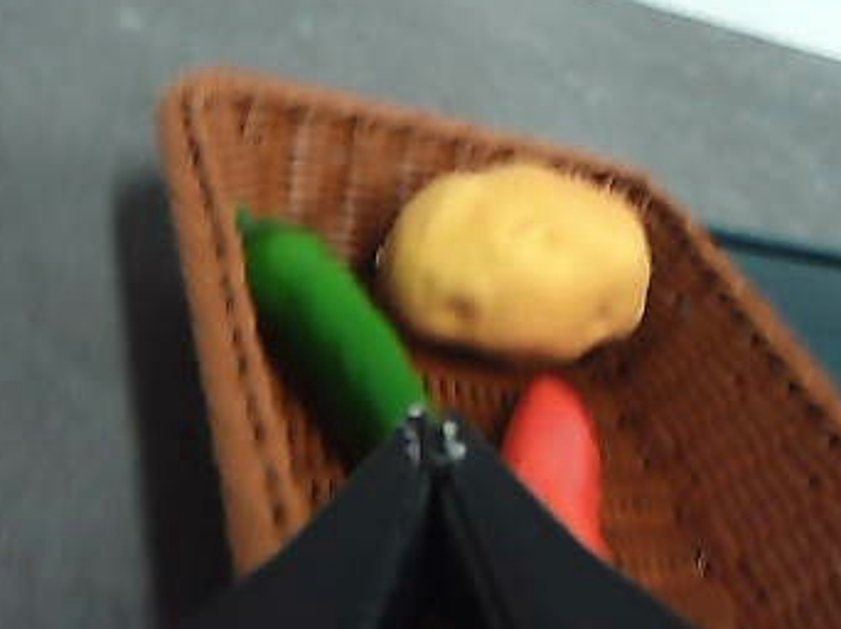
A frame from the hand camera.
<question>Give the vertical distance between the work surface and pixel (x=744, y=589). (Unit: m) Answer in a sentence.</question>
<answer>Measured up from the work surface, pixel (x=744, y=589) is at 0.015m.</answer>
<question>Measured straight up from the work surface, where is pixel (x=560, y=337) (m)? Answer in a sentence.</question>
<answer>Pixel (x=560, y=337) is 0.036m above the work surface.</answer>
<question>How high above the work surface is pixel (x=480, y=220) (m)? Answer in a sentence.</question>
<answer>Relative to the work surface, the height of pixel (x=480, y=220) is 0.061m.</answer>
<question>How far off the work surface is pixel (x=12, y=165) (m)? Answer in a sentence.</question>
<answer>Measured up from the work surface, pixel (x=12, y=165) is at 0.000m.</answer>
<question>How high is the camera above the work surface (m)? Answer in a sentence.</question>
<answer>The camera is 0.214m above the work surface.</answer>
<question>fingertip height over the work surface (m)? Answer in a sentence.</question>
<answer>To bring its tips level with the work surface, the hand must descend 0.129m.</answer>
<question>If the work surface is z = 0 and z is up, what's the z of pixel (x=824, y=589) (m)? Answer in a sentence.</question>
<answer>Relative to the work surface, the height of pixel (x=824, y=589) is 0.032m.</answer>
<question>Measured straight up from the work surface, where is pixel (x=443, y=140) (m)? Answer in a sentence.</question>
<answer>Relative to the work surface, the height of pixel (x=443, y=140) is 0.053m.</answer>
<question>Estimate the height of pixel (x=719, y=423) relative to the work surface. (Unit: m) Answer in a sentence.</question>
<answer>Pixel (x=719, y=423) is 0.033m above the work surface.</answer>
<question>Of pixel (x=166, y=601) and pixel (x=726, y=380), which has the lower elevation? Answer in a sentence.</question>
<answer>The one that's lower is pixel (x=166, y=601).</answer>
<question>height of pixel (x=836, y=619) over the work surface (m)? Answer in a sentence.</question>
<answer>Pixel (x=836, y=619) is 0.031m above the work surface.</answer>
